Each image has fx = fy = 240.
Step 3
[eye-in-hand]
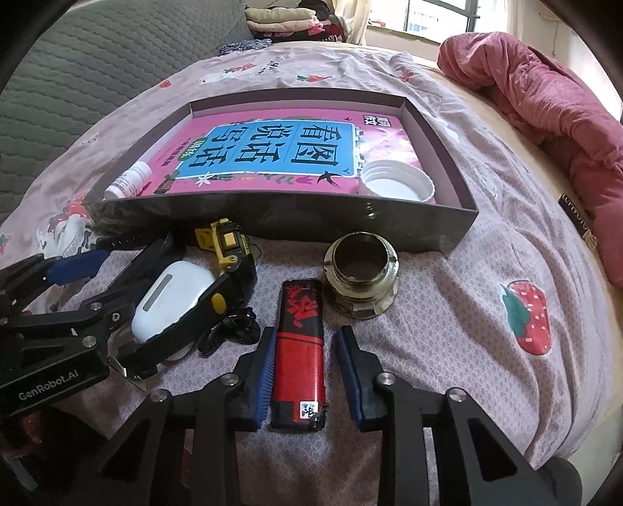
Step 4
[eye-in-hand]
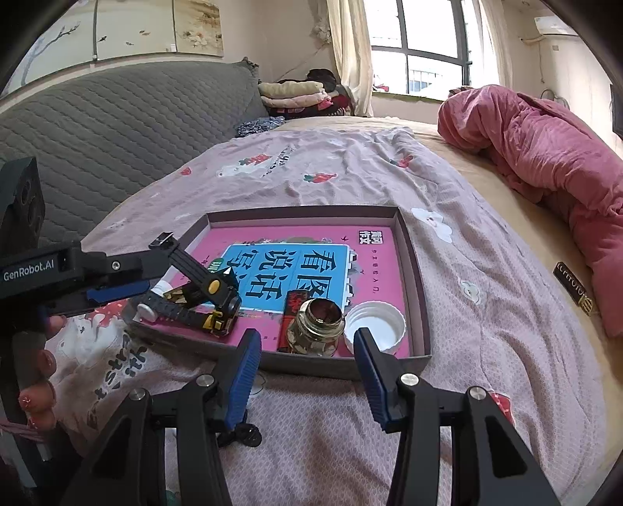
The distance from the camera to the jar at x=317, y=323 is 16 cm.
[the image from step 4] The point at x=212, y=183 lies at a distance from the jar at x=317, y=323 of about 53 cm.
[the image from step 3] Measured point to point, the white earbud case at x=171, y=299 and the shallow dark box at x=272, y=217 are 7 cm apart.
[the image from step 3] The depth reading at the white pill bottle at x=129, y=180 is 15 cm.
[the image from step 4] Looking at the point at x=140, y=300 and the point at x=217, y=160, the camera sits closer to the point at x=140, y=300.
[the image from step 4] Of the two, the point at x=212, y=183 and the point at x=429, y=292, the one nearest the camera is the point at x=429, y=292.
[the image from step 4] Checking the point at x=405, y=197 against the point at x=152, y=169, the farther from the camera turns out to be the point at x=152, y=169.
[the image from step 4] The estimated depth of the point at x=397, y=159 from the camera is 57 cm.
